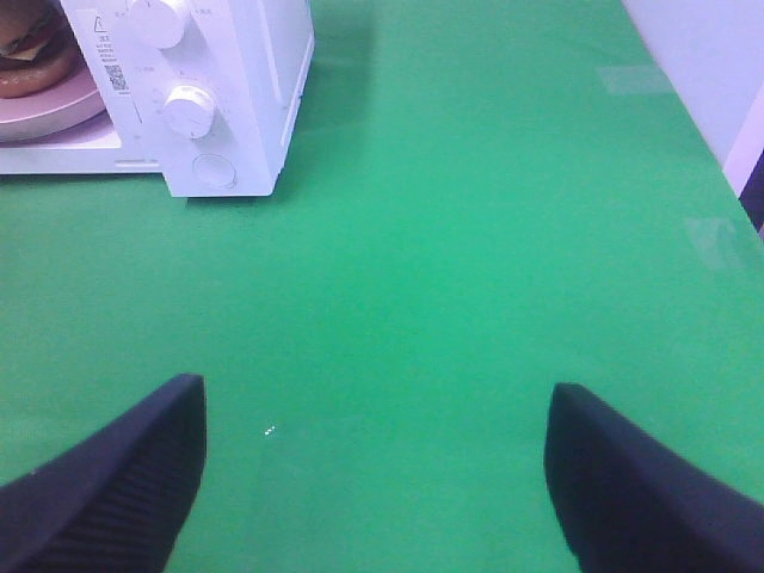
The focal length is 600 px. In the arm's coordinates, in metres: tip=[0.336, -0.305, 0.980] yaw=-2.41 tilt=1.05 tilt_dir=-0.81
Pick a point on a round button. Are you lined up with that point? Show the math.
Round button: pixel (158, 20)
Spot straight below the gripper: below the picture
Gap right in the picture ≈ -0.150 m
Gap up in the picture ≈ 0.332 m
Picture right, in the arm's axes = (cos(yaw), sin(yaw)) = (cos(-2.41), sin(-2.41)) = (-0.744, -0.668)
Picture up, in the arm's axes = (-sin(yaw), cos(yaw)) = (0.668, -0.744)
Move = gap right × picture right + gap up × picture up = -0.150 × (-0.744, -0.668) + 0.332 × (0.668, -0.744) = (0.333, -0.147) m
Target = tip + move = (0.336, -0.305) + (0.333, -0.147) = (0.669, -0.452) m
Distance to move = √(0.333² + (-0.147)²) = 0.364 m
Lined up (within 0.02 m)? 0.364 ≥ 0.02, so no
